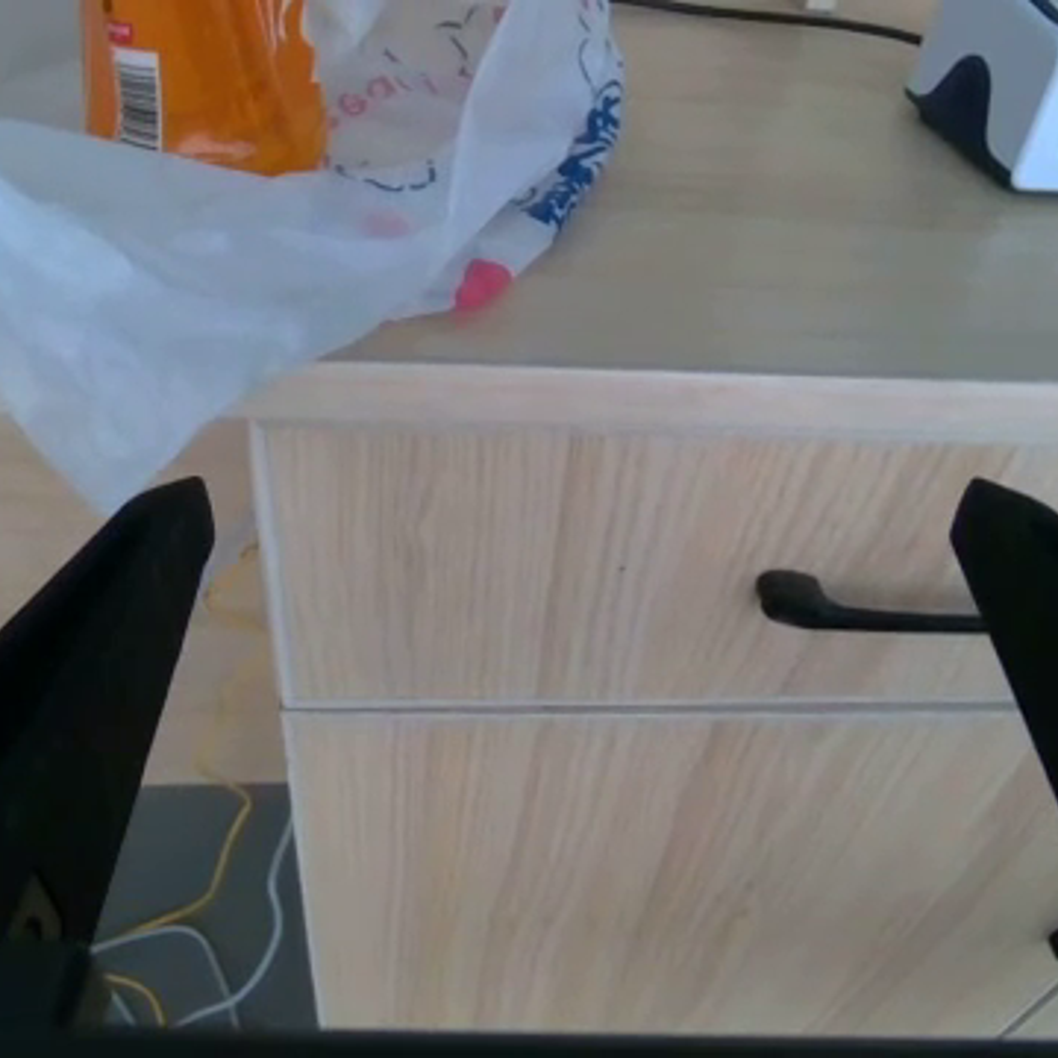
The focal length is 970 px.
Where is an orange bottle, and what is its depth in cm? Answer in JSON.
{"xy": [204, 92], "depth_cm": 26.1}
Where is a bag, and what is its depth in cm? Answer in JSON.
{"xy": [139, 277], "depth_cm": 19.3}
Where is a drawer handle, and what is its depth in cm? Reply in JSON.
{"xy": [797, 603], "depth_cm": 31.9}
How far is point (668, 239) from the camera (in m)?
0.33
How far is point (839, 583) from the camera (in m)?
0.33
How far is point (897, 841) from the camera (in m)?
0.46
